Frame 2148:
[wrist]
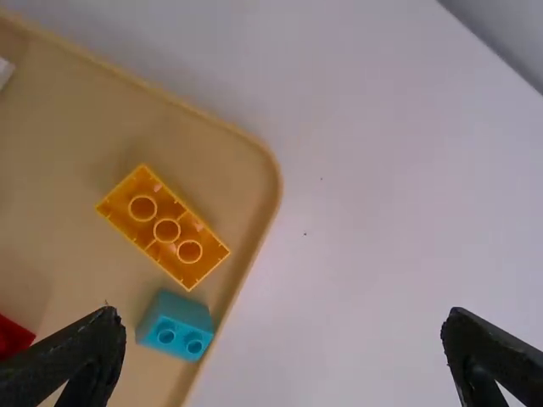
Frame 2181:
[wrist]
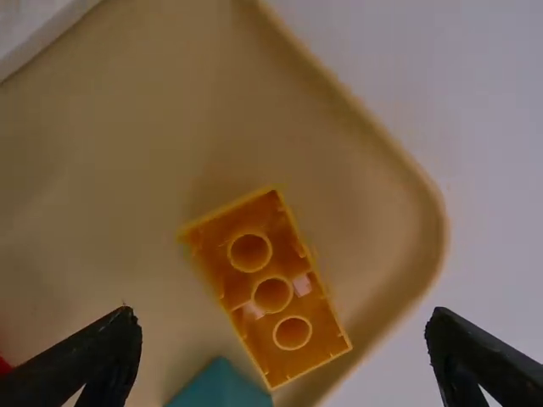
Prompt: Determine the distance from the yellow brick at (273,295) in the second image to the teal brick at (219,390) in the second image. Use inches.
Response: about 1.8in

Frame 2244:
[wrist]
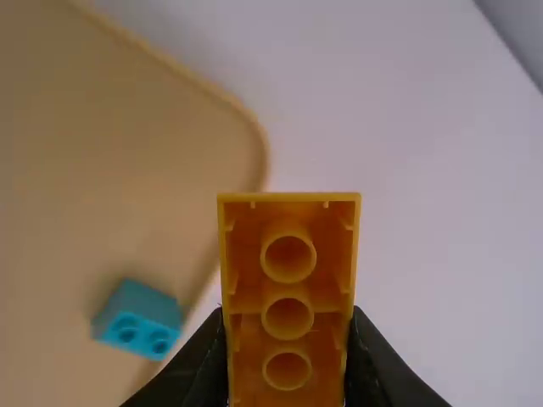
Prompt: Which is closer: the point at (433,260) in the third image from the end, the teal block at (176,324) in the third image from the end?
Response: the teal block at (176,324) in the third image from the end

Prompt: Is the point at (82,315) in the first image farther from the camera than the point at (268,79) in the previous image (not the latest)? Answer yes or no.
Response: yes

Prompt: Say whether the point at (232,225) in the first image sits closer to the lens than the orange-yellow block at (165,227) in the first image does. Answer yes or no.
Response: no

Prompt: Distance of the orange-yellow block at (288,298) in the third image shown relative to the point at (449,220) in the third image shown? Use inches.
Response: about 8.4in

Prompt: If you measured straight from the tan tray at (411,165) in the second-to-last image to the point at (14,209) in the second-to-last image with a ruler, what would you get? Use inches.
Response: about 5.3in

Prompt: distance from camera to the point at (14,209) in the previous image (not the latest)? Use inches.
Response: about 4.1in

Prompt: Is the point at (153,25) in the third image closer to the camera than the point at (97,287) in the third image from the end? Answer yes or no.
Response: yes

